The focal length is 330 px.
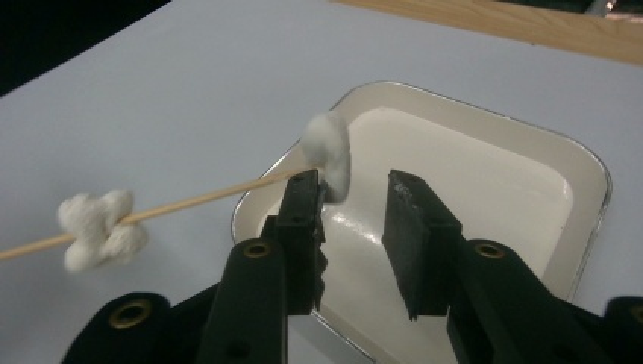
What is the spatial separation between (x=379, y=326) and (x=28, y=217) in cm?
23.8

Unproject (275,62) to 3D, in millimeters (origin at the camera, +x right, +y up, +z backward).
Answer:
(-41, 105, -292)

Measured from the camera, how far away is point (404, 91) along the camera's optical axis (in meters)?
0.22

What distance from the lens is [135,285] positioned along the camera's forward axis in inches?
7.00

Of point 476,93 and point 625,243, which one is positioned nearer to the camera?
point 625,243

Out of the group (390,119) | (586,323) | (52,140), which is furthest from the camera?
(52,140)

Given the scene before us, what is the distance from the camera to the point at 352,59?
0.28 m

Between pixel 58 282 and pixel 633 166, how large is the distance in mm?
325

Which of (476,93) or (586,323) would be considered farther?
(476,93)

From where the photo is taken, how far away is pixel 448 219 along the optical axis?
7.6cm

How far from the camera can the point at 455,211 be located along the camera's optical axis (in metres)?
0.17

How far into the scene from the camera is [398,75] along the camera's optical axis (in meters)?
0.26

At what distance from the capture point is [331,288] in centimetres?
16.0

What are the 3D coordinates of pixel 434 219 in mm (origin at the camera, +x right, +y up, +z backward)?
(26, -9, -76)

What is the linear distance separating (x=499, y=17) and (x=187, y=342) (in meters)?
0.38

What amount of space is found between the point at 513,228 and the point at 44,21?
0.64 m

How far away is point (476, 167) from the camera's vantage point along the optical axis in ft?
0.62
